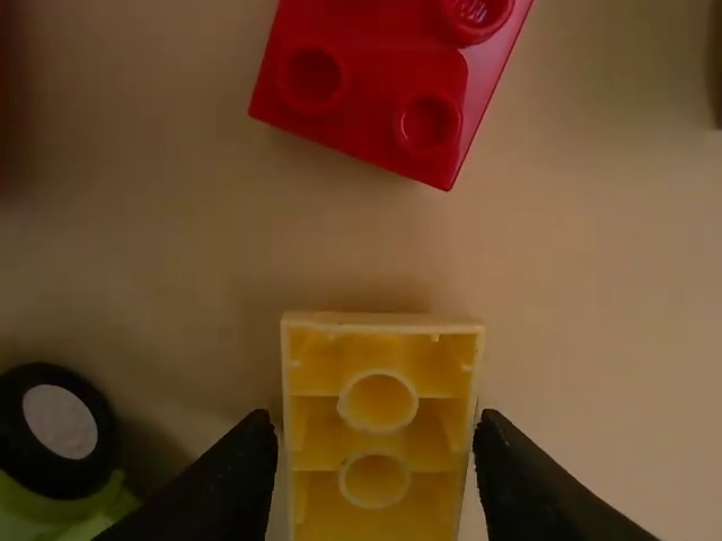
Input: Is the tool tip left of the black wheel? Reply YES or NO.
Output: NO
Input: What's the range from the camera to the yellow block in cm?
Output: 8.3 centimeters
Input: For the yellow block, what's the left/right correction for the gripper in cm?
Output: Right by 0.1 centimeters
